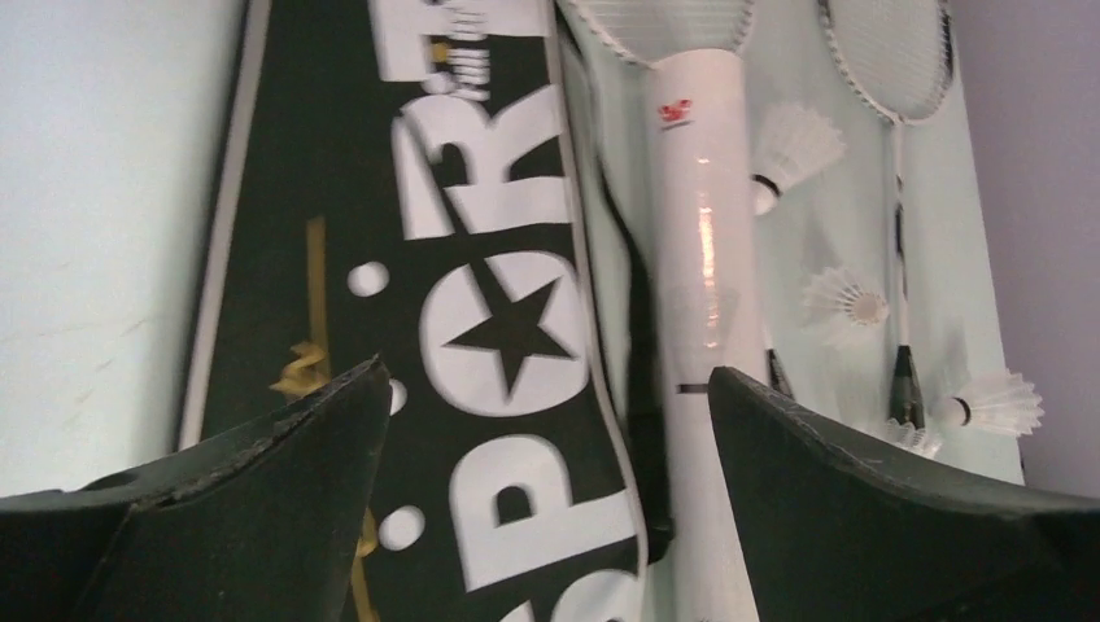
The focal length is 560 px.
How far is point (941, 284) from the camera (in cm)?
54.4
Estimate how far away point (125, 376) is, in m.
0.249
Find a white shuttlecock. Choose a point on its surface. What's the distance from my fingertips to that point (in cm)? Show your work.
Where the fingertips would meet: pixel (544, 378), depth: about 14.9 cm
White shuttlecock: pixel (799, 143), depth: about 40.6 cm
Forward = object depth - fingertip depth = 40.6 - 14.9 = 25.7 cm
Right of the fingertips: about 18.2 cm
Down from the fingertips: about -14.2 cm
Distance = sqrt(forward^2 + right^2 + down^2) = sqrt(25.7^2 + 18.2^2 + (-14.2)^2) = 34.5 cm
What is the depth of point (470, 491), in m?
0.301
